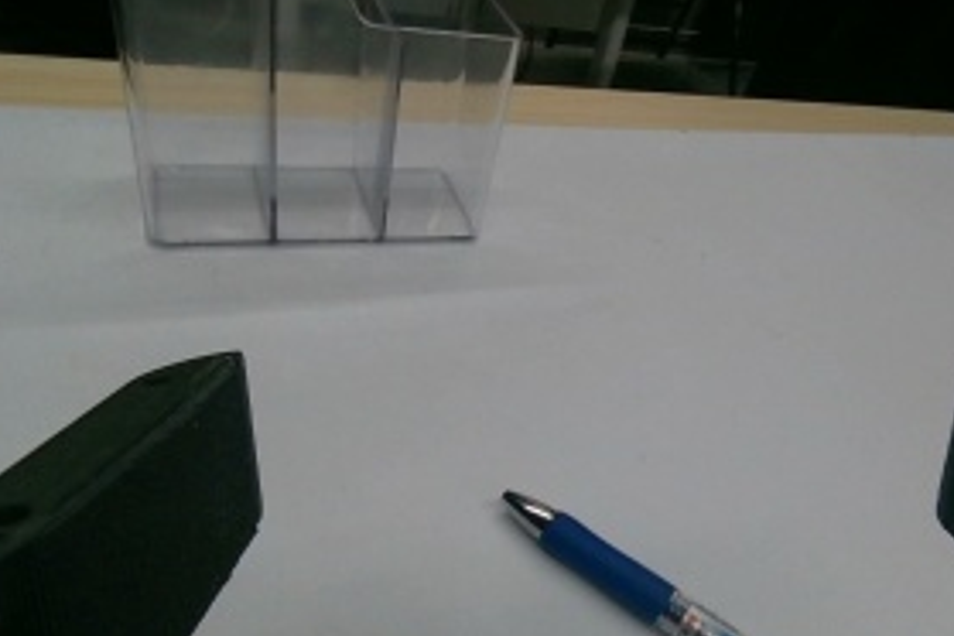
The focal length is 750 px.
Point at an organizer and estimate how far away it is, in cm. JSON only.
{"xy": [316, 76], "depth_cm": 24.4}
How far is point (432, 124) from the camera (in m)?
0.270
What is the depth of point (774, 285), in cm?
34.3
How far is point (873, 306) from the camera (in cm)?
35.2
